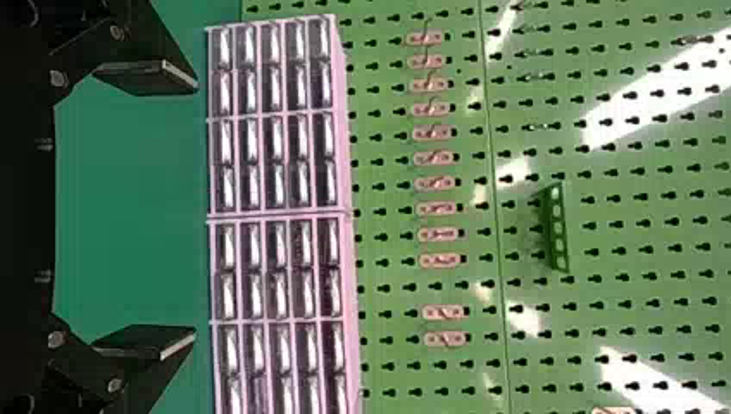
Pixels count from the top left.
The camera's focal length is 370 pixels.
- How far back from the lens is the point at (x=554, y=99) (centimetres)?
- roughly 72.9 centimetres
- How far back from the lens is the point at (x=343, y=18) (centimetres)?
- roughly 77.2 centimetres
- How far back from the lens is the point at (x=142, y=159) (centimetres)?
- roughly 45.3 centimetres
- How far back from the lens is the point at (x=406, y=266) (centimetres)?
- roughly 72.2 centimetres
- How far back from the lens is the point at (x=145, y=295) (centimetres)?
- roughly 44.6 centimetres
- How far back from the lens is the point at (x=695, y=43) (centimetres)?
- roughly 71.3 centimetres
